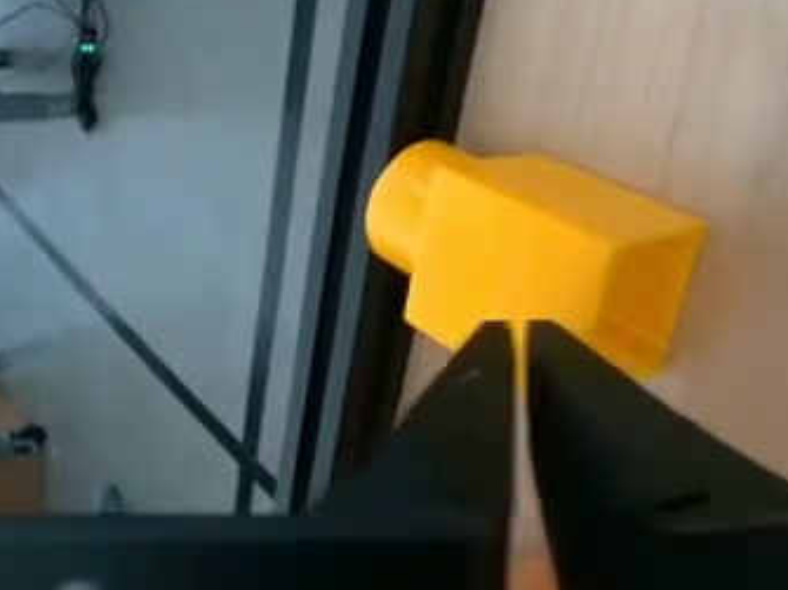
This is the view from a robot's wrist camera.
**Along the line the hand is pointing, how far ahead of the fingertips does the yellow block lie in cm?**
1.4

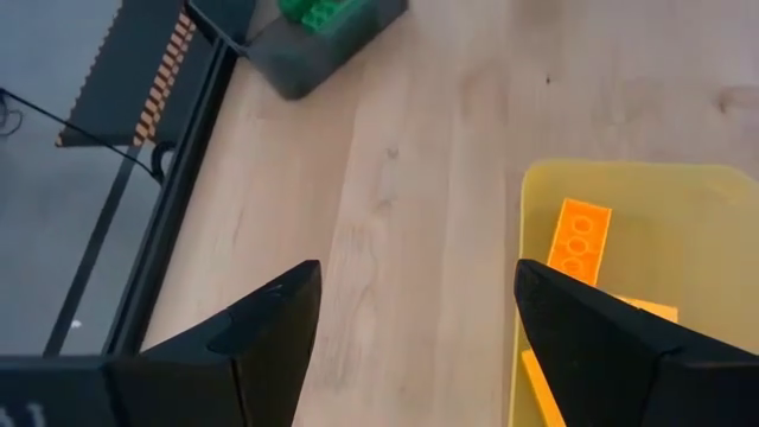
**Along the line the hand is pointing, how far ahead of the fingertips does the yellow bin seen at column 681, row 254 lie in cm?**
13.9

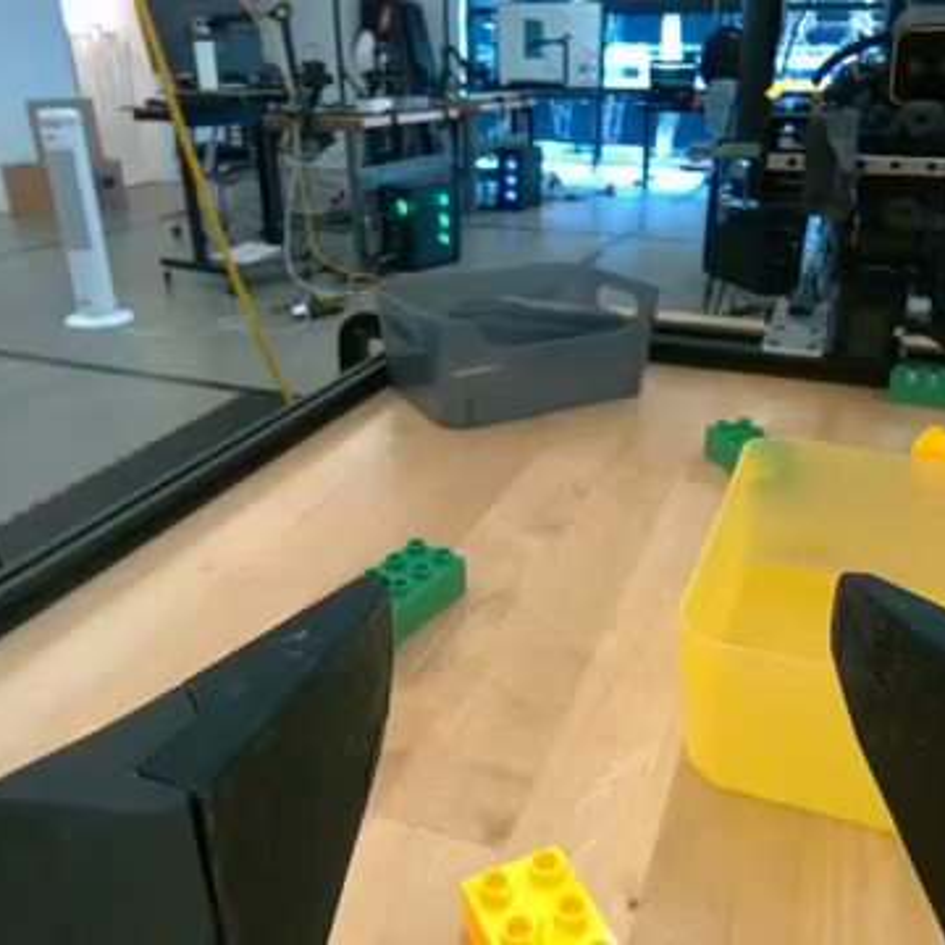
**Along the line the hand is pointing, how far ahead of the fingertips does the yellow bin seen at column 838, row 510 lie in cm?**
28.8

